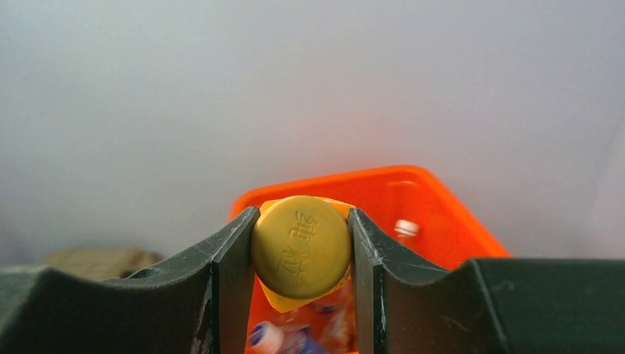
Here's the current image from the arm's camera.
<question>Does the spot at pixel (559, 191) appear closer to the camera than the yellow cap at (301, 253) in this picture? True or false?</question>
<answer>false</answer>
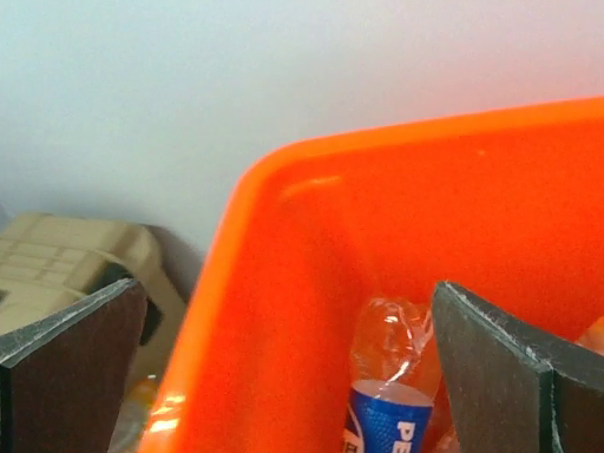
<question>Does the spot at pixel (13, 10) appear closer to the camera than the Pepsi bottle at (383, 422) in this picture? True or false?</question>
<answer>false</answer>
